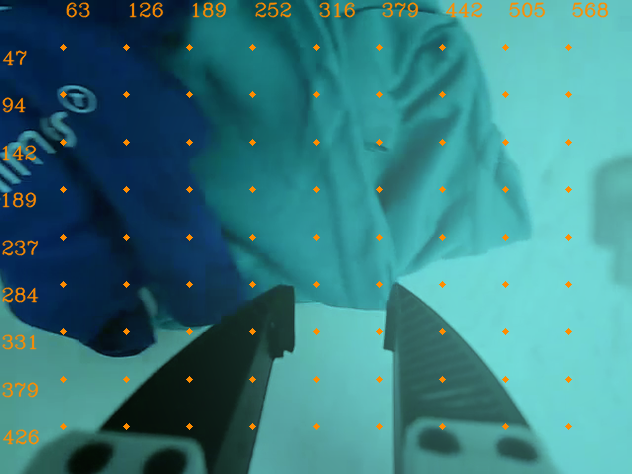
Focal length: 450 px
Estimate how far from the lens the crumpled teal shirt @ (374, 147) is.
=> 20.8 centimeters
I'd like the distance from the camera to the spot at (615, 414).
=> 21.8 centimeters
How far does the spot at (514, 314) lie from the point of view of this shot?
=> 21.8 centimeters
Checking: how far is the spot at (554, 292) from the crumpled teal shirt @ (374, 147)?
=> 11.1 centimeters
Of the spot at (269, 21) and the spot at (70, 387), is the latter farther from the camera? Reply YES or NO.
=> YES
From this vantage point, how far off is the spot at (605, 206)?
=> 21.1 centimeters
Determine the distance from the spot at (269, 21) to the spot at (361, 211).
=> 9.4 centimeters
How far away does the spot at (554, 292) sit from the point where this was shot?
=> 21.7 centimeters
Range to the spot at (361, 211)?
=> 20.2 centimeters
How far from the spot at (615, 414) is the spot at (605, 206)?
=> 10.2 centimeters
